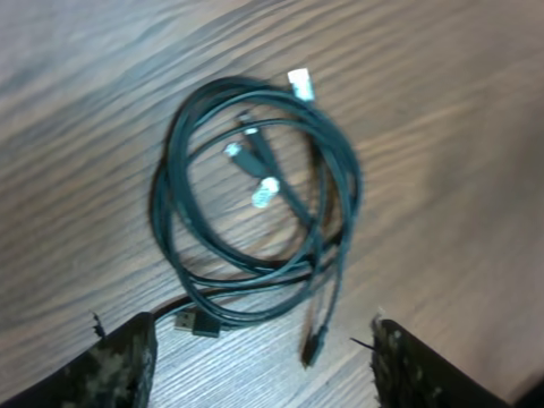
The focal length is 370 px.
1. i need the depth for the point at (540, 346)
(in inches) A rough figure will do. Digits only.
17
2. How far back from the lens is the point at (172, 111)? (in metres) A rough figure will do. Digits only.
0.22
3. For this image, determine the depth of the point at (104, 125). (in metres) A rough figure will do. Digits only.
0.21
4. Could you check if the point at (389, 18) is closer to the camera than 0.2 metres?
no
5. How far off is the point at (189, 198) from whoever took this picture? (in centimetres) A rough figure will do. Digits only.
23
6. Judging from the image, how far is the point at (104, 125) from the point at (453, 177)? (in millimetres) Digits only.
279
